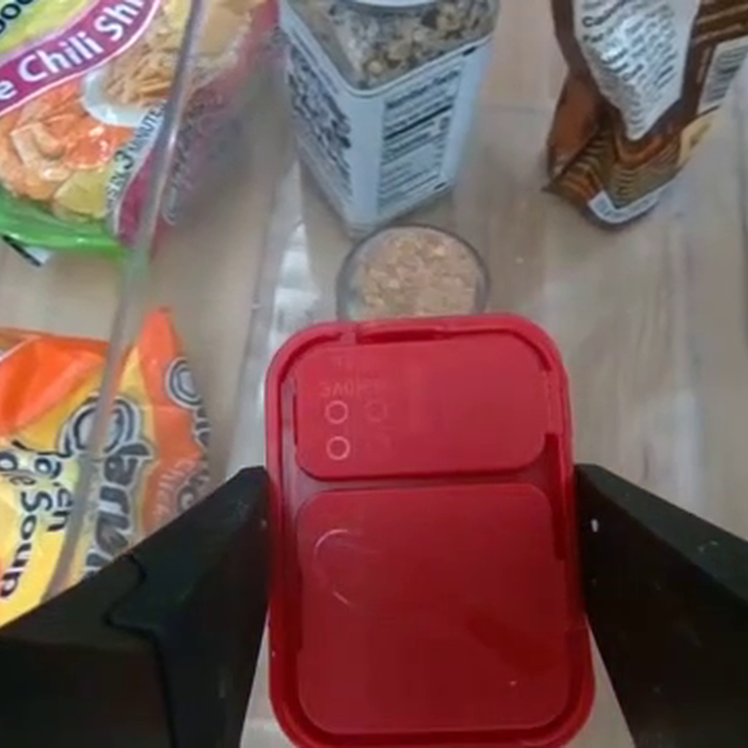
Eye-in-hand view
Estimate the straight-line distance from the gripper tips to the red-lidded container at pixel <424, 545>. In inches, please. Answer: About 0.5 in.
